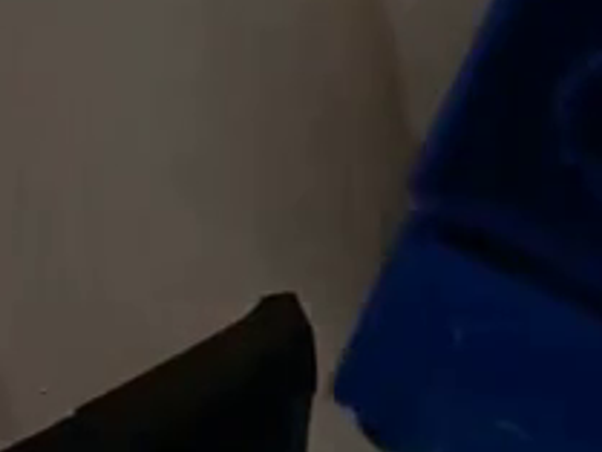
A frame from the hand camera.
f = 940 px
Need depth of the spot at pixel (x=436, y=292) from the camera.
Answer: ~8 centimeters.
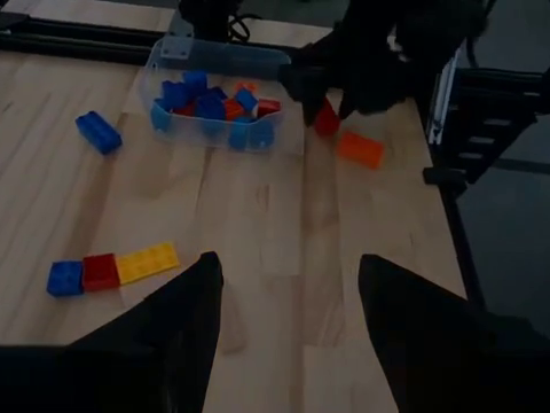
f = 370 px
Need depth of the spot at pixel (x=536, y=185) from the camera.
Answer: ~176 centimeters.
